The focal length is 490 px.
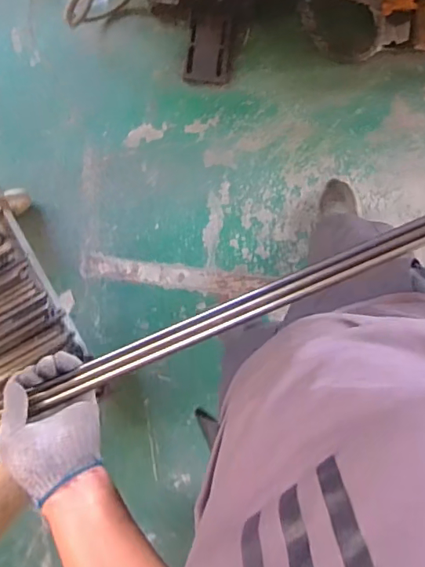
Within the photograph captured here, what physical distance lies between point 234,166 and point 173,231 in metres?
0.270

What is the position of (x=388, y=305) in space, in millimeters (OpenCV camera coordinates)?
(200, 21, 581)

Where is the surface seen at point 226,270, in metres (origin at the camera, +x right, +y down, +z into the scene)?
(0.039, -0.047, 1.477)

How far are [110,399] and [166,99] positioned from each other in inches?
36.51

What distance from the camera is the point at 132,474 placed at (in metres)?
1.545

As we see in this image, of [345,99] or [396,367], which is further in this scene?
[345,99]

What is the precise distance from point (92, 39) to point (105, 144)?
322mm

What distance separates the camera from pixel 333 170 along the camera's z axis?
1436mm

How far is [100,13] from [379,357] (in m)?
1.391

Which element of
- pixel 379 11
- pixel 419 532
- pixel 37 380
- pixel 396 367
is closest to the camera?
pixel 419 532

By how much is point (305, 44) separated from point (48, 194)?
0.895 metres

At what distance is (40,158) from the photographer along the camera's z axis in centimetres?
146.3

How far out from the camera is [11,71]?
143.5 cm

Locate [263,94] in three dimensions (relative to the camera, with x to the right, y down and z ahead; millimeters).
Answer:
(152, -572, 1425)

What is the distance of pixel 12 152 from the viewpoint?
1.472 metres

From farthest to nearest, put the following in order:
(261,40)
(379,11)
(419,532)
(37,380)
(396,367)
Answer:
(261,40) → (379,11) → (37,380) → (396,367) → (419,532)

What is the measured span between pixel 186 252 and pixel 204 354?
0.307 metres

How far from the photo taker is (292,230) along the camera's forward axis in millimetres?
1464

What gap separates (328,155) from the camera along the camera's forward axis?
1433mm

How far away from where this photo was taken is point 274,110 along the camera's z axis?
1428 mm

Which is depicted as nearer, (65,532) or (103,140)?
(65,532)

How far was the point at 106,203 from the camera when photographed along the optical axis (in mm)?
1471

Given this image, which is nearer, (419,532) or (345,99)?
(419,532)
